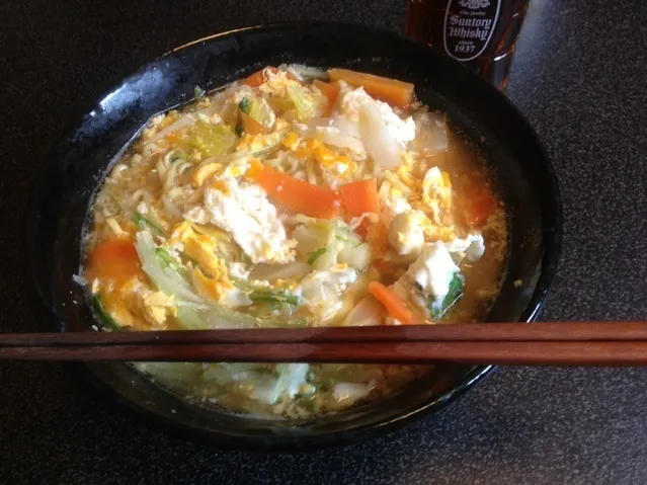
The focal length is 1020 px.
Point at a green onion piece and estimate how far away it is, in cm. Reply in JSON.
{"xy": [272, 297], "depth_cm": 38.2}
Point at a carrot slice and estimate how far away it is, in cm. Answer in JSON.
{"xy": [296, 192], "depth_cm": 41.0}
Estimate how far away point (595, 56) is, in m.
0.502
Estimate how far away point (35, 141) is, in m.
0.483
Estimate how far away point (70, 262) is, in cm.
40.1
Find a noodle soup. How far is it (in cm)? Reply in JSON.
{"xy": [296, 230], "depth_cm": 40.1}
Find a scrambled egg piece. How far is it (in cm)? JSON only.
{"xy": [246, 220], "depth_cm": 40.1}
